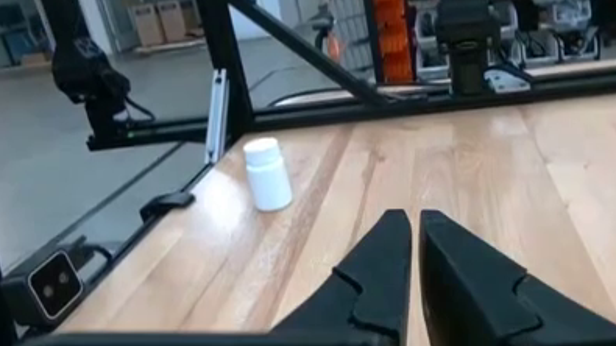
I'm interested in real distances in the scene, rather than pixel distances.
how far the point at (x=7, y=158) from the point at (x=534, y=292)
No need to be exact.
4331mm.
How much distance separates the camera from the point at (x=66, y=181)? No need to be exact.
3148mm.
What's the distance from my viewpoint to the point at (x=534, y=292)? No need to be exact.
66mm.
